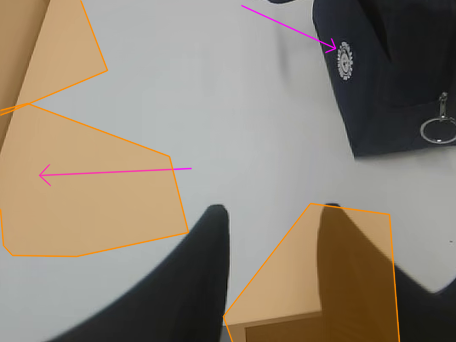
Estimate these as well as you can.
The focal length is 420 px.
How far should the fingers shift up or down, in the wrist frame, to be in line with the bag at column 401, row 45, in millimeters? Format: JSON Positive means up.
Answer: {"up_mm": 22}
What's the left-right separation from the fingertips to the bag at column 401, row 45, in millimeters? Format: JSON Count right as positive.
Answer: {"right_mm": 91}
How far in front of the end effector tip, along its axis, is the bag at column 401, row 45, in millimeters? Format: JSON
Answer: {"estimate_mm": 196}
